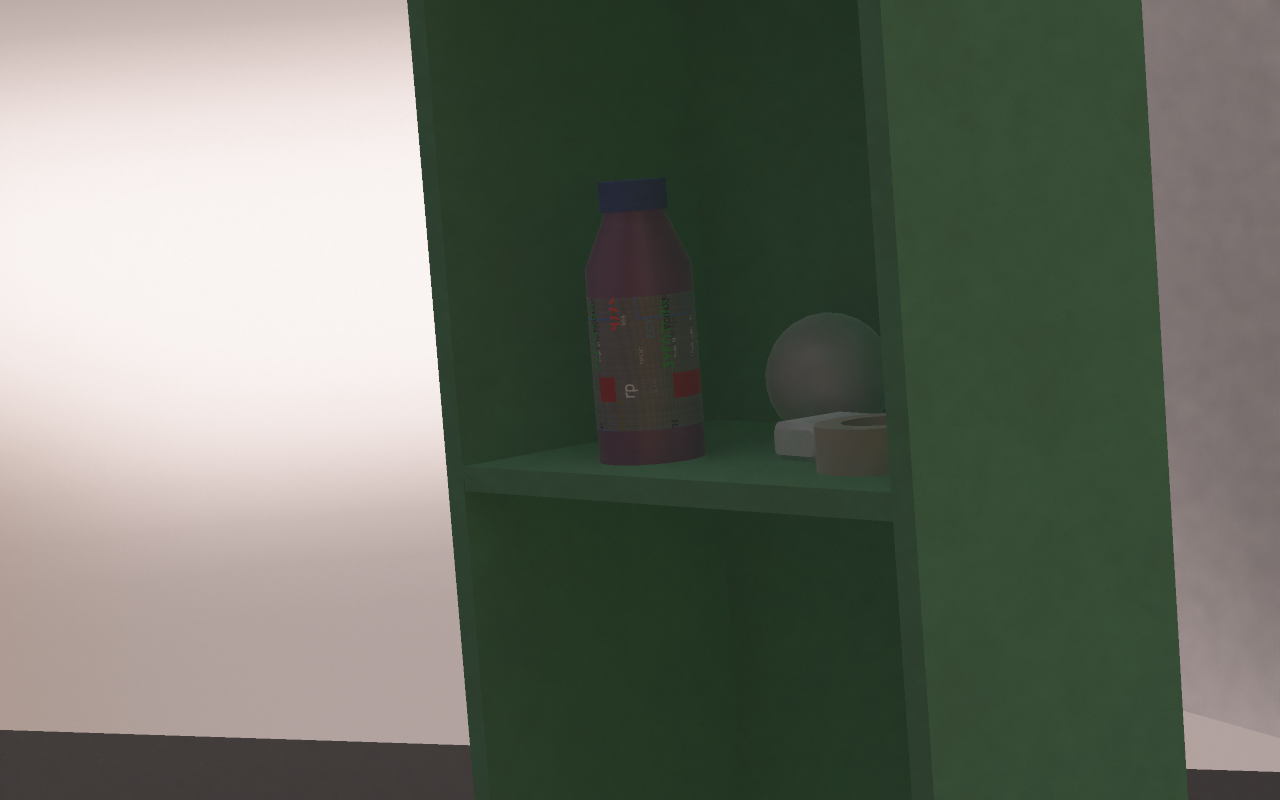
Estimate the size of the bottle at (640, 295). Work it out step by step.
Real size ≈ 12.3 cm
Edge pixels: (631, 179), (653, 463)
Size in pixels = √((653 − 631)² + (463 − 179)²) = 285 px
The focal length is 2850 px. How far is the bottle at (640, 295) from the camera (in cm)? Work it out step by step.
Distance = focal length × real size / size in pixels = 2850 × 12.3 / 285 = 123.0 cm
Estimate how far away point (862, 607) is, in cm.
133.2
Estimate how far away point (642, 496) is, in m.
1.196
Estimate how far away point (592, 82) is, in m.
1.328
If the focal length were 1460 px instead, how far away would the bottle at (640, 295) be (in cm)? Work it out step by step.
Distance = focal length × real size / size in pixels = 1460 × 12.3 / 285 = 63.0 cm
